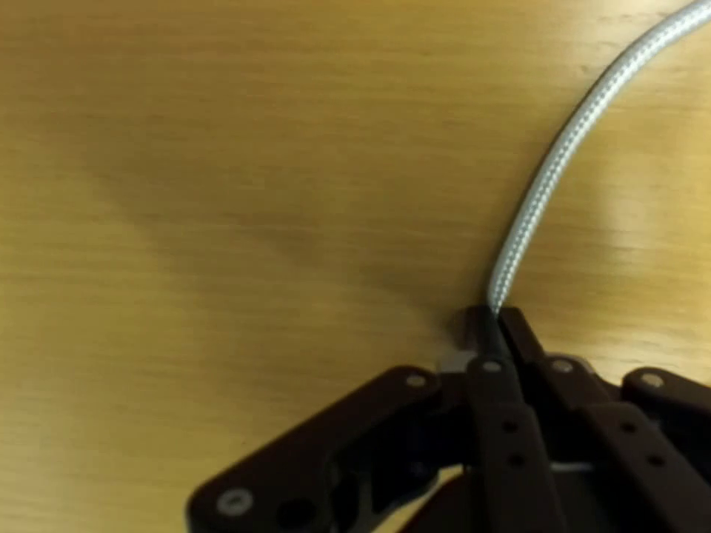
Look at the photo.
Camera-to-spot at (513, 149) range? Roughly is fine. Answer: 6 inches
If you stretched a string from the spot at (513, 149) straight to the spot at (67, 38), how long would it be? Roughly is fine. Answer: 6 inches
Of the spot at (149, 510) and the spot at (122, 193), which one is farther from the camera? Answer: the spot at (149, 510)
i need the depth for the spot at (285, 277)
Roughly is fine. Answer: 7 inches
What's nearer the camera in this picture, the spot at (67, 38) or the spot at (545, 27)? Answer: the spot at (545, 27)
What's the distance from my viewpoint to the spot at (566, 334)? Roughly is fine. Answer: 7 inches
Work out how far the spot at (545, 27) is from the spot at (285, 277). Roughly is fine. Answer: 4 inches
